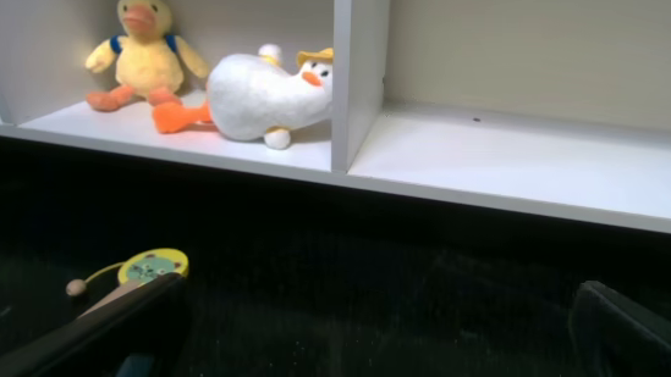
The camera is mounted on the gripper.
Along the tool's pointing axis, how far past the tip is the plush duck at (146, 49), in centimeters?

Approx. 34.5 cm.

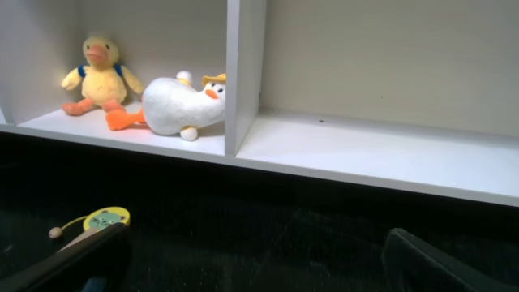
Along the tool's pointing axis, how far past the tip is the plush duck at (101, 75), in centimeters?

Approx. 34.4 cm.

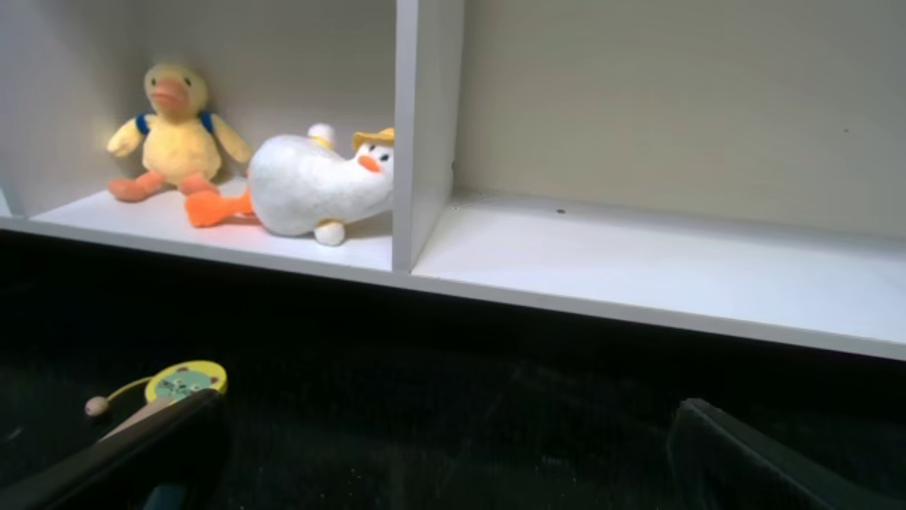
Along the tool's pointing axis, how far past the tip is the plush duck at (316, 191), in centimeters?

Approx. 24.5 cm.

